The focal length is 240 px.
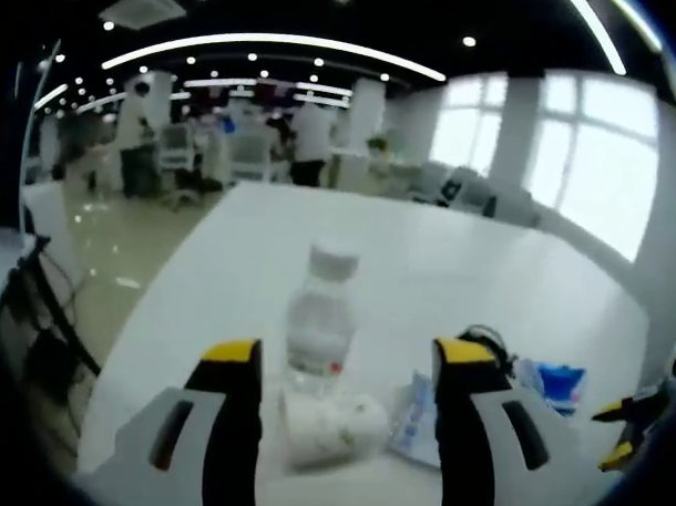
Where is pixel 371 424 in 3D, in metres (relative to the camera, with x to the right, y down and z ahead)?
(0.026, 0.141, 0.154)

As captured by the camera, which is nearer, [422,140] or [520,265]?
[520,265]

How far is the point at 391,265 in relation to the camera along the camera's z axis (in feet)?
1.639

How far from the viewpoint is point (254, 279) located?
375 millimetres

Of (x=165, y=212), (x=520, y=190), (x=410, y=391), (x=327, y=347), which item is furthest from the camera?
(x=165, y=212)

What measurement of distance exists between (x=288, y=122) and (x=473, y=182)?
2203 millimetres

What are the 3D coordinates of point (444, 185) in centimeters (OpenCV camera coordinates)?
(123.6, -77.7, 245.3)

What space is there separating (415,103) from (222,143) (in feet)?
14.126

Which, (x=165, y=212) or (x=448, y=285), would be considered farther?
(x=165, y=212)

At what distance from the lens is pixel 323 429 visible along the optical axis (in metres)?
0.139

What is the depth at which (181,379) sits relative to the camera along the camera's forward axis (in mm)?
189

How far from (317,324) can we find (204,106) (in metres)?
3.649

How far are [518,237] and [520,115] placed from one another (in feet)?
7.915

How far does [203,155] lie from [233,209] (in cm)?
243.2

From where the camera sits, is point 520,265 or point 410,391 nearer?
point 410,391

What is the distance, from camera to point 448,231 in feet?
2.564

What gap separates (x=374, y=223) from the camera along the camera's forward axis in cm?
71.0

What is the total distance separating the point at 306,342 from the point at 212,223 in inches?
19.00

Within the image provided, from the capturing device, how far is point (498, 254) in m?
0.693

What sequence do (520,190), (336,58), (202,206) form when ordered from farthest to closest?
(336,58) → (202,206) → (520,190)

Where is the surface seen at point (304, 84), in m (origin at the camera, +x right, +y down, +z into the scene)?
(-0.839, -3.981, 4.524)

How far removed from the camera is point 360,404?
168 millimetres

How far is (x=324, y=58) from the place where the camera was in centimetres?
367.8
